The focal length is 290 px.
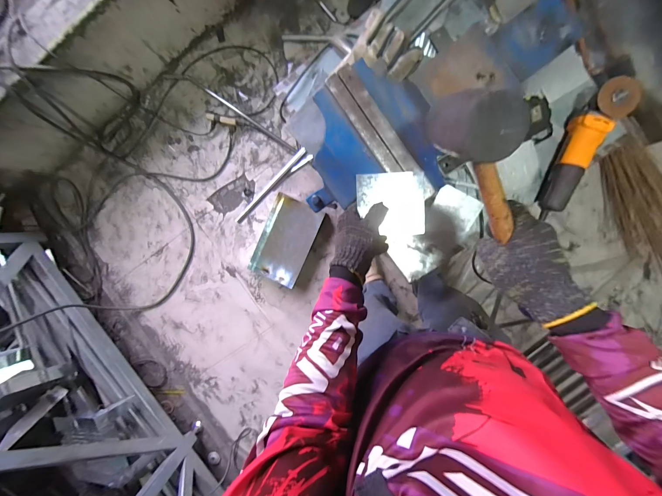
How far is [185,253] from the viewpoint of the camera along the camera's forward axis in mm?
1354

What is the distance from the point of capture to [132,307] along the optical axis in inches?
55.16

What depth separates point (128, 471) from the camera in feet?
3.796

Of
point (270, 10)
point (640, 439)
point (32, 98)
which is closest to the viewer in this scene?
point (640, 439)

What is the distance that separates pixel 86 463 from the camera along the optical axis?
1.200 m

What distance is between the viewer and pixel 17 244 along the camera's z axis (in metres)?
1.216

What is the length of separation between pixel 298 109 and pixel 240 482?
0.730 m

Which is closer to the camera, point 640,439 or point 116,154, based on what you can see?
point 640,439

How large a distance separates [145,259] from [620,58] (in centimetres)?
209.6

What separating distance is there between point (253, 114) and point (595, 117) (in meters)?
1.127

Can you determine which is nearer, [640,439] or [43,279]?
[640,439]

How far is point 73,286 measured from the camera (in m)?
1.305

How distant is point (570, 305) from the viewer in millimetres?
310

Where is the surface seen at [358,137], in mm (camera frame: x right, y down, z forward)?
(46, -185, 491)

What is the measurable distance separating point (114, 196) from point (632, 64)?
2111 millimetres

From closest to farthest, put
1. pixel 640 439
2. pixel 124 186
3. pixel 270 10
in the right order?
pixel 640 439 < pixel 270 10 < pixel 124 186

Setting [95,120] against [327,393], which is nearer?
[327,393]

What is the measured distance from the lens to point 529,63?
1.762 ft

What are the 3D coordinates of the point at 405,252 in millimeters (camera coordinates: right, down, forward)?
(191, 12, 752)

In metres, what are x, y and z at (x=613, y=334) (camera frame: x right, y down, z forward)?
(0.281, 0.086, 0.291)

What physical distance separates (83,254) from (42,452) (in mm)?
811

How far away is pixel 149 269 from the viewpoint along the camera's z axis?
1.386m

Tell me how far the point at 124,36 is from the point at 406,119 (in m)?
1.136
